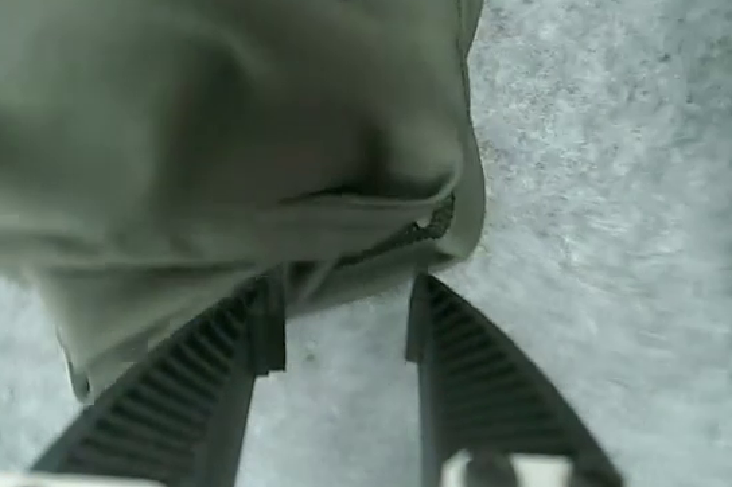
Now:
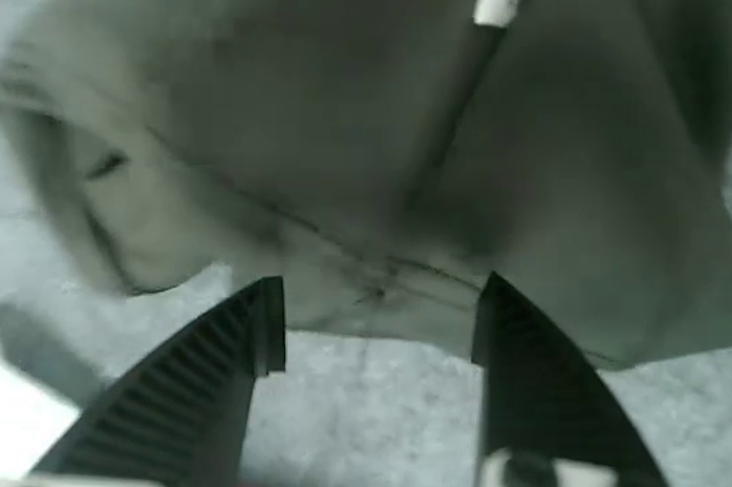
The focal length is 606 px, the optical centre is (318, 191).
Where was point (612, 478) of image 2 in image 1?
on the gripper
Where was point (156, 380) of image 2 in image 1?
on the gripper
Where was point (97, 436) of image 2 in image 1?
on the gripper
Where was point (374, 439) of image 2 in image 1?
out of view
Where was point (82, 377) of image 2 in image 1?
out of view
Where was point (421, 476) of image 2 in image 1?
out of view
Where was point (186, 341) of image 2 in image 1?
on the gripper
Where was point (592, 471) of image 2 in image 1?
on the gripper
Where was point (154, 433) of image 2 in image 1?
on the gripper
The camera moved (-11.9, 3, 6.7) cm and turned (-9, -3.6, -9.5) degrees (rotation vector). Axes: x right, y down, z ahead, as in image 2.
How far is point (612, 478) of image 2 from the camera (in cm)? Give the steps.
Same point in image 1: it moves with the camera, so can't triangulate
Depth by eye ≈ 7.3 cm
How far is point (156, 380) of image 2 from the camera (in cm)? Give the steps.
Same point in image 1: it moves with the camera, so can't triangulate
Depth by eye ≈ 9.8 cm
